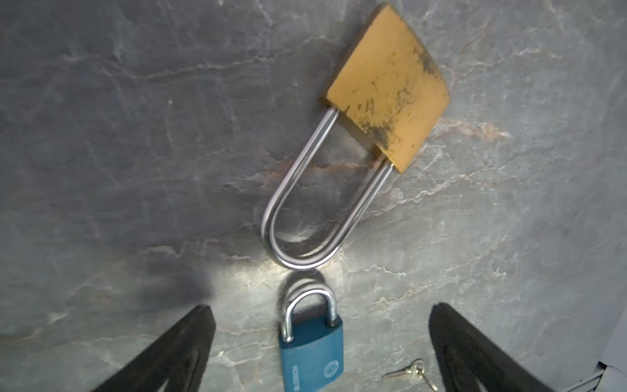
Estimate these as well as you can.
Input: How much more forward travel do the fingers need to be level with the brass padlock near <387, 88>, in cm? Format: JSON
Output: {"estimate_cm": 4.4}
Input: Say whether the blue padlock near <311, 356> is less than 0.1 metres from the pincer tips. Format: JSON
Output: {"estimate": true}
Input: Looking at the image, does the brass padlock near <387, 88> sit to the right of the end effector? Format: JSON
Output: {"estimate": true}
